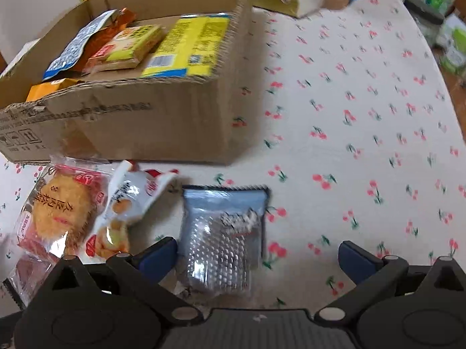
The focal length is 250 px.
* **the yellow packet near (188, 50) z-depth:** 19 cm
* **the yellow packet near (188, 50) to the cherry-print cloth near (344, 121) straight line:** 15 cm
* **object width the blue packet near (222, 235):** 5 cm
